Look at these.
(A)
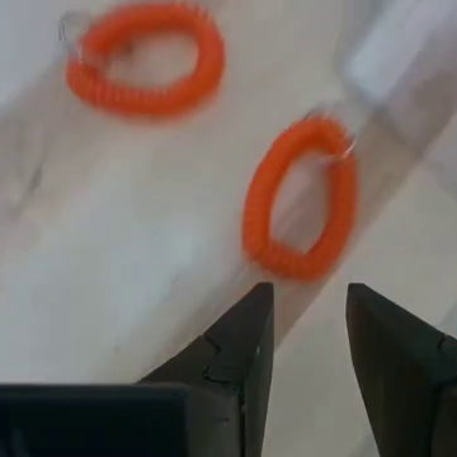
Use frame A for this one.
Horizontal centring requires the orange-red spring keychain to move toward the left.
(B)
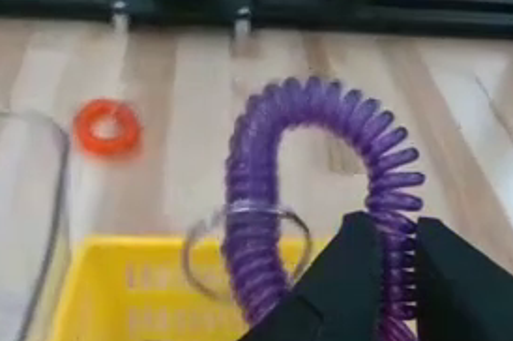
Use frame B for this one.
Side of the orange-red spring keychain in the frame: left.
